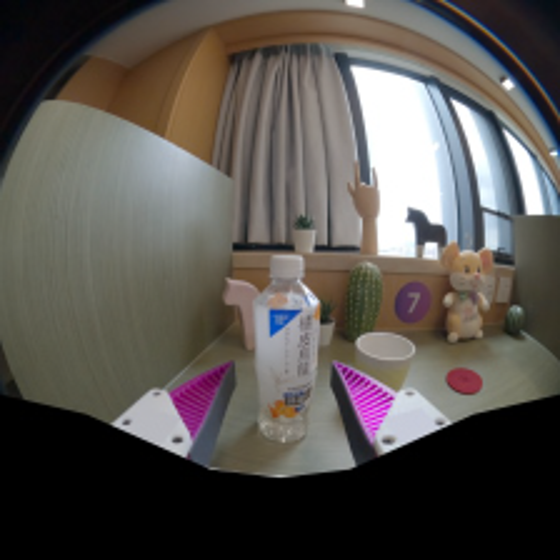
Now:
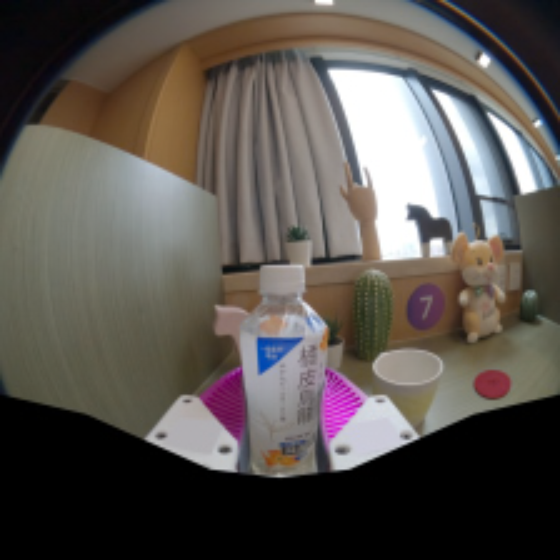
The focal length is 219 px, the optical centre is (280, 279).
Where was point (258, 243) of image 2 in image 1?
[266, 226]
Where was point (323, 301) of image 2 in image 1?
[320, 284]
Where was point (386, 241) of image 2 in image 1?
[384, 237]
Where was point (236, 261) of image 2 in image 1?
[244, 239]
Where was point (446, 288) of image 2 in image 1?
[433, 289]
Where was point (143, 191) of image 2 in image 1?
[175, 173]
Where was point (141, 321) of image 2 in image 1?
[164, 285]
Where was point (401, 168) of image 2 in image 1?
[410, 171]
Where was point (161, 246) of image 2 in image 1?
[185, 222]
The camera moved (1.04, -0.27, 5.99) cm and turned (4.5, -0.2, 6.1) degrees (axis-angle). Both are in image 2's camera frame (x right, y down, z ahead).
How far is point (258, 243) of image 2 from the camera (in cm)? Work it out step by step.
Same point in image 1: (266, 226)
Lens distortion: small
With the camera's turn undone = (266, 226) rotated by (-4.5, 0.2, -6.1) degrees = (262, 246)
Parallax in x = 262 − 258 = 4 px, too small to triangulate
Estimated depth ≈ 75.5 cm
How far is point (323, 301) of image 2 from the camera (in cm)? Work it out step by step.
Same point in image 1: (320, 284)
Lens distortion: small
With the camera's turn undone = (320, 284) rotated by (-4.5, 0.2, -6.1) degrees = (322, 297)
Parallax in y = 297 − 301 = -4 px, too small to triangulate
Estimated depth ≈ 49.3 cm
